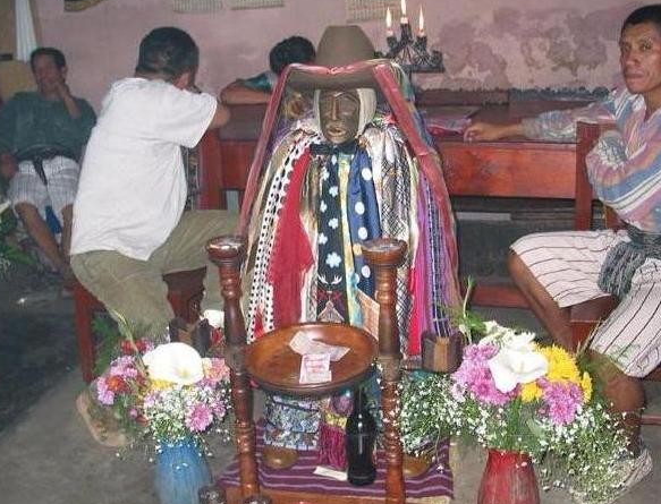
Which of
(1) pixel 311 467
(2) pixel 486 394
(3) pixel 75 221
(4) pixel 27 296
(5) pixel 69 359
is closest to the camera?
(2) pixel 486 394

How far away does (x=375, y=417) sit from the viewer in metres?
3.97

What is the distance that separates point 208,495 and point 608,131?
2.50 m

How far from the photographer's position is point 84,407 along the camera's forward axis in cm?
438

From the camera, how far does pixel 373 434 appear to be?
3748 millimetres

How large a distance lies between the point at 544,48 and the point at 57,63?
3804 mm

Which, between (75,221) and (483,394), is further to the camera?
(75,221)

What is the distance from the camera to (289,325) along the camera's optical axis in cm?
360

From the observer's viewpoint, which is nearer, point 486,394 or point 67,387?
point 486,394

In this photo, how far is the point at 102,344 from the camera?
4.63 m

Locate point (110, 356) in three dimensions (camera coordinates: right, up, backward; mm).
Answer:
(-1000, -474, -3989)

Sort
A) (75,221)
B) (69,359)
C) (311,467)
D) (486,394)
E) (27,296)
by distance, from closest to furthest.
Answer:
(486,394), (311,467), (75,221), (69,359), (27,296)

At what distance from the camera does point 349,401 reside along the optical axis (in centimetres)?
384

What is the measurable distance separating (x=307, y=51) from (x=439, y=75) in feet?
5.18

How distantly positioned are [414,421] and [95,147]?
7.17 ft

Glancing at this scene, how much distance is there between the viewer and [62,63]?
22.7 ft

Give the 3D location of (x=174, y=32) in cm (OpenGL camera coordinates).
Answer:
(-80, 112, -453)

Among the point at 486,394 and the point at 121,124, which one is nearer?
the point at 486,394

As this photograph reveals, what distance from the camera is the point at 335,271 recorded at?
3.87m

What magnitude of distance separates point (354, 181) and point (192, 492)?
1.51 meters

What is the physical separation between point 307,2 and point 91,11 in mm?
1970

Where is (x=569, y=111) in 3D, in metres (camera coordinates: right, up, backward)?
(1.21, 0.71, -4.52)

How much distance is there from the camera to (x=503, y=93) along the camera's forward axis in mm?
6953
